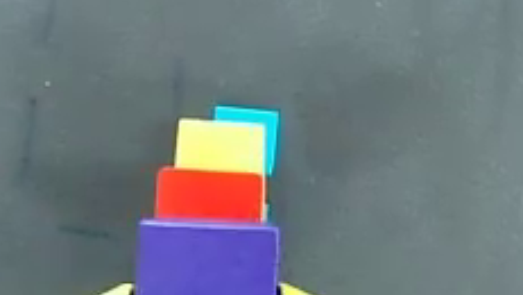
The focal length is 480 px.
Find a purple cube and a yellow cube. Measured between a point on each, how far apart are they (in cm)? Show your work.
Purple cube: at (204, 275), depth ≈ 9.7 cm
Yellow cube: at (209, 146), depth ≈ 16.6 cm
Gap in the image plane ≈ 2.3 cm
Depth gap = 16.6 − 9.7 = 6.9 cm
Total distance = √(gap in the image plane² + depth gap²) = √(2.3² + 6.9²) = 7.3 cm
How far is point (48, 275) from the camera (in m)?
0.249
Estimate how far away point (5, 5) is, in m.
0.283
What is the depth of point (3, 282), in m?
0.250
